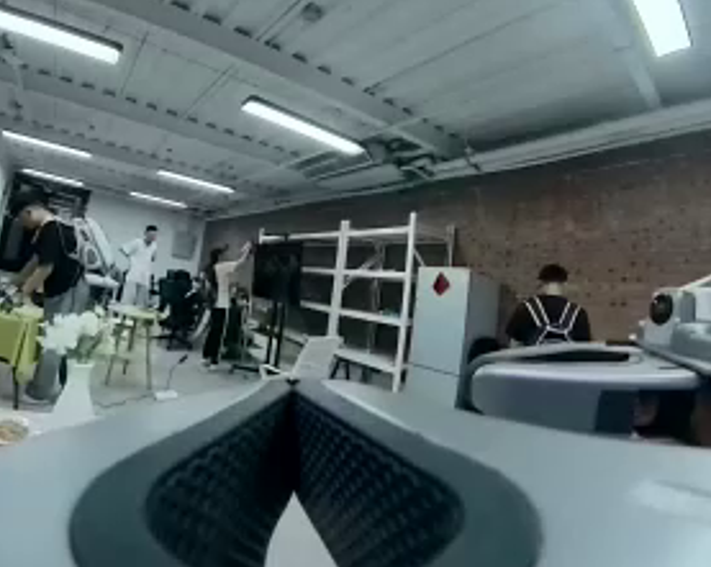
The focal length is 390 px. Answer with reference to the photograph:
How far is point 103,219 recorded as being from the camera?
15.266ft

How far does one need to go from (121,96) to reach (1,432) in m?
3.877

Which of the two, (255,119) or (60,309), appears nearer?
(60,309)

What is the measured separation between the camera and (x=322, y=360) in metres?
3.216

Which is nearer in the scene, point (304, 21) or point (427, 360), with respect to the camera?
point (304, 21)

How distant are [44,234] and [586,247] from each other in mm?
4063

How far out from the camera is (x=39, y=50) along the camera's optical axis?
2335 millimetres

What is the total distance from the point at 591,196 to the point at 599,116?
74.0 centimetres

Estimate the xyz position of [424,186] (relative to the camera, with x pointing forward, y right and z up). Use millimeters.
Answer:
(4266, 797, 1070)

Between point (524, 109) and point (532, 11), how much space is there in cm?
126.5

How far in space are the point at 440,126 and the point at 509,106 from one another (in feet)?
2.405

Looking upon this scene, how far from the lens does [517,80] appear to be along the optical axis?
103.15 inches

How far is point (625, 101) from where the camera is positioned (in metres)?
2.682

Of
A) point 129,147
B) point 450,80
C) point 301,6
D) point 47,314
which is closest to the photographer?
point 301,6

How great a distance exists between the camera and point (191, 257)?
559.5 cm

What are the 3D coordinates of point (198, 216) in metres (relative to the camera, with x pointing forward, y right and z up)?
(5.582, -2.405, 0.976)

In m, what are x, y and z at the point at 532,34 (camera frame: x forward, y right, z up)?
(2.052, 1.182, 1.489)

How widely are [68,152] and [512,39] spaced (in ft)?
17.392

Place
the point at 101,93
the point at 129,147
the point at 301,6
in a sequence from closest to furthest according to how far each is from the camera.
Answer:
the point at 301,6 → the point at 101,93 → the point at 129,147

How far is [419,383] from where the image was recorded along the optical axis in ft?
11.048

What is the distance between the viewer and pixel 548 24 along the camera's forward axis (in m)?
1.941

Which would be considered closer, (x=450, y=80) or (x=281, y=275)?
(x=450, y=80)

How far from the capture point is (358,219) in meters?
5.020
